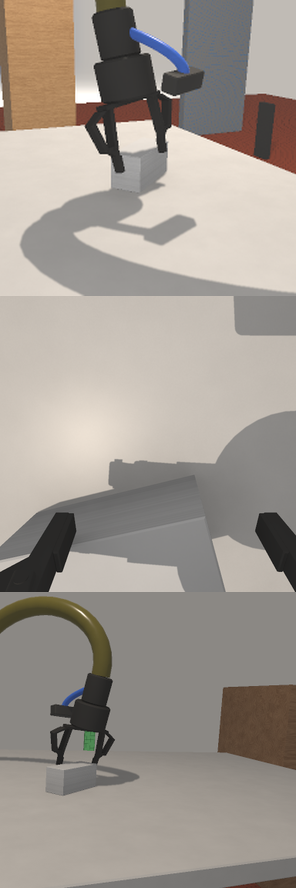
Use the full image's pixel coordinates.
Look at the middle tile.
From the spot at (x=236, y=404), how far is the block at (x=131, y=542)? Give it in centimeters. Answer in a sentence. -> A string stretched from the spot at (x=236, y=404) to the block at (x=131, y=542) would measure 9.2 centimeters.
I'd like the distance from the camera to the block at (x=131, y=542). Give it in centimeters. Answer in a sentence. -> In camera coordinates, the block at (x=131, y=542) has a depth of 10.7 centimeters.
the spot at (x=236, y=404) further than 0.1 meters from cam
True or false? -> true
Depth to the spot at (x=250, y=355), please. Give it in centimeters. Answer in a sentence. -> The spot at (x=250, y=355) has a depth from the camera of 13.4 centimeters.
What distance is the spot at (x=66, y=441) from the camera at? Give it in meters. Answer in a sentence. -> The spot at (x=66, y=441) sits 0.155 meters from the camera.
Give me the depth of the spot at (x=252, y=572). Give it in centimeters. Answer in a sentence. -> Looking through the camera, the spot at (x=252, y=572) is about 16.3 centimeters away.
